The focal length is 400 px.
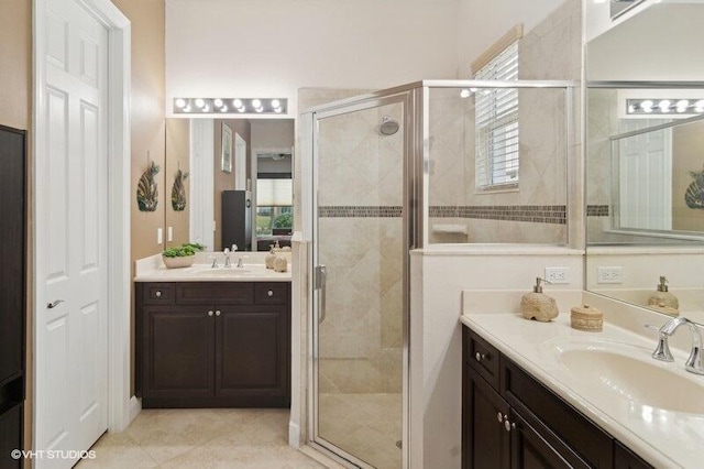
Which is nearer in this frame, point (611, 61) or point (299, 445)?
point (611, 61)

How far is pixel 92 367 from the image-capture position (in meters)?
2.38

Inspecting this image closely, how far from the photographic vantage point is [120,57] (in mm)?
2529

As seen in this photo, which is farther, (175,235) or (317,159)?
(175,235)

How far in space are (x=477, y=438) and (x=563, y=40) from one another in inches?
74.9

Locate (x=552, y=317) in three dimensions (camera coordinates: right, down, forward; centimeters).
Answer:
(87, 36, 173)

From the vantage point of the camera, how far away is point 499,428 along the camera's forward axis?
1480 millimetres

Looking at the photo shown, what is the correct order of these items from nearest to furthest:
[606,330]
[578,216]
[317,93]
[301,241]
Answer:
[606,330]
[578,216]
[301,241]
[317,93]

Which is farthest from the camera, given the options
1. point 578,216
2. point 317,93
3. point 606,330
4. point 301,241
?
point 317,93

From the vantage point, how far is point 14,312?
1.62 m

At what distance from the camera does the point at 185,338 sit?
2771 mm

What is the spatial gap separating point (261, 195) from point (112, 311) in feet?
4.46

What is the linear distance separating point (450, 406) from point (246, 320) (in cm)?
152

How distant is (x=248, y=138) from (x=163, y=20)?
3.65 feet

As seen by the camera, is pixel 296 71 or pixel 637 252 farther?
pixel 296 71

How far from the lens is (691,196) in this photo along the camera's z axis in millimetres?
1345

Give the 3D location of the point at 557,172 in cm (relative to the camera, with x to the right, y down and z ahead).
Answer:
(103, -31, 203)

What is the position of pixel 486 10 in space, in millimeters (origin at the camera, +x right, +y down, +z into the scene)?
(927, -1540, 2766)

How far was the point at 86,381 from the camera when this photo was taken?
2.30 metres

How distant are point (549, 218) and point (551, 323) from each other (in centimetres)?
59

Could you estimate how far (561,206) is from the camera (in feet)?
6.57

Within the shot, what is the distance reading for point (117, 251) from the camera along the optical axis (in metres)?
2.55

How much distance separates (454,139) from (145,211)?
219 centimetres
